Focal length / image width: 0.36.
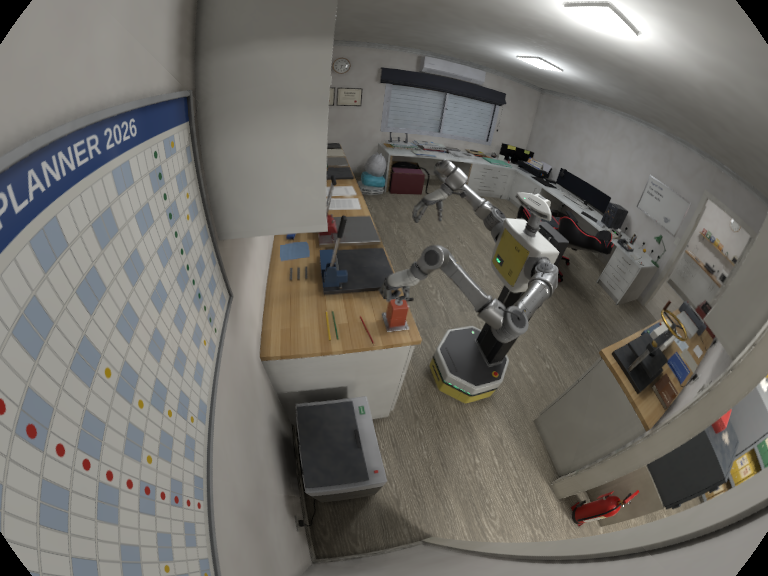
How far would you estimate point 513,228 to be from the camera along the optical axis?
1.192 m

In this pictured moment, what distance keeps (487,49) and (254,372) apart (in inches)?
165.57

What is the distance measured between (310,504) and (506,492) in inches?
48.31

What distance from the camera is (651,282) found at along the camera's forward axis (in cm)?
283.1

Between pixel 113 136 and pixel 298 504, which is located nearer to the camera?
pixel 113 136

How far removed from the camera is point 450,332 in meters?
1.990

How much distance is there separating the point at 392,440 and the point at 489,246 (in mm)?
2863

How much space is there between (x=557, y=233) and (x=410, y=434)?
1495mm

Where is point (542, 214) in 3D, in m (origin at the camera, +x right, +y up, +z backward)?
(0.673, 0.312, -1.001)

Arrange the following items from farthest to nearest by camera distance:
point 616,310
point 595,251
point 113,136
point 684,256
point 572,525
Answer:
point 684,256
point 616,310
point 595,251
point 572,525
point 113,136

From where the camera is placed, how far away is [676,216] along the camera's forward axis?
2.231 metres

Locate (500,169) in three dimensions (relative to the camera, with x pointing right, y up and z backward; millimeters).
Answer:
(2263, 2302, -4654)

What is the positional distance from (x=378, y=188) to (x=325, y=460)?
4.146 m

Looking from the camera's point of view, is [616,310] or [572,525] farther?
[616,310]

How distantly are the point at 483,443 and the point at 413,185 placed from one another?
404.8 cm

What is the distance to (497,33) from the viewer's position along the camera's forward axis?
66.53 inches

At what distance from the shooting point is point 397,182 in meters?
4.380

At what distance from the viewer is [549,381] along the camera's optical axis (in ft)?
6.516

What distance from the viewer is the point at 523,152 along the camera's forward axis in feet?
16.157

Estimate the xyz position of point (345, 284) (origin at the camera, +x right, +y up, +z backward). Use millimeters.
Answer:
(-186, 17, -1316)

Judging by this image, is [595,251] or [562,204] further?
[562,204]

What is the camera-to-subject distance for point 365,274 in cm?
138.9

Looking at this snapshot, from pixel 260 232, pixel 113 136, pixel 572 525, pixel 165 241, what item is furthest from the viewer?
pixel 572 525
